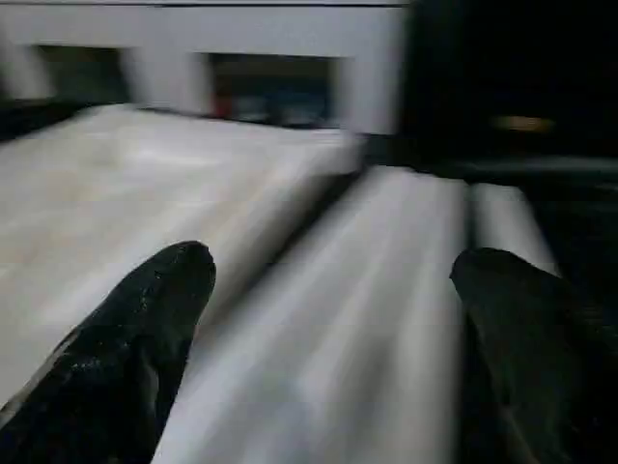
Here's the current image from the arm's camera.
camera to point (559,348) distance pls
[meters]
I'd estimate 0.064 m.

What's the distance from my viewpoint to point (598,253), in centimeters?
I'd say 24.5 cm.

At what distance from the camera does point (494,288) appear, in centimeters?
8.1 cm or so.

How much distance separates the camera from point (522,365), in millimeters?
That's 70 mm.

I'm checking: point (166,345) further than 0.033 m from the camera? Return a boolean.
true

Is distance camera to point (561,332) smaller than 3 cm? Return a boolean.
false

